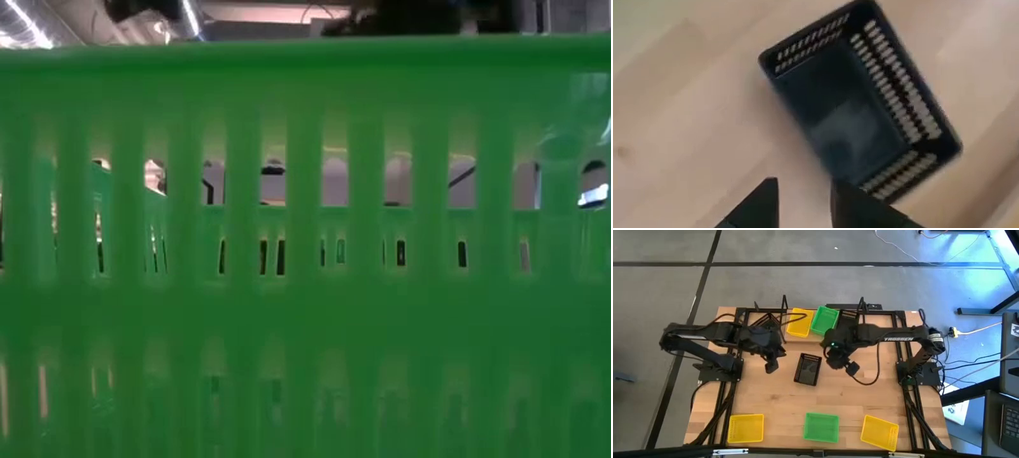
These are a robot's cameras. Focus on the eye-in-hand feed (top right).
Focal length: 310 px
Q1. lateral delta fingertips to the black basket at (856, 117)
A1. 2.9 in to the right

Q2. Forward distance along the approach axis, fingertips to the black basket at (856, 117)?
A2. 8.1 in

